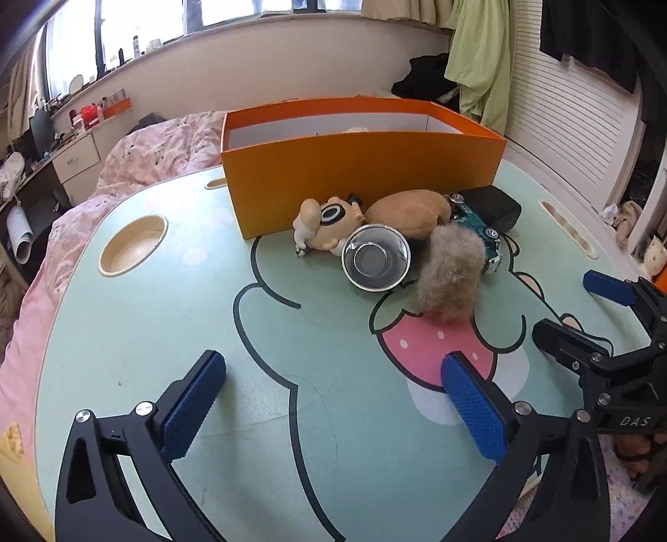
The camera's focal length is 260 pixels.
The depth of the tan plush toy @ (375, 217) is 14.3 cm.
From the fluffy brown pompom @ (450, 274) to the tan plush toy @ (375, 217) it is 5.7 cm.
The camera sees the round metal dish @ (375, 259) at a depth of 13.5 cm.
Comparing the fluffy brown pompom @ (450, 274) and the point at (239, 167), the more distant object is the point at (239, 167).
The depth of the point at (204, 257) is 16.0 cm.
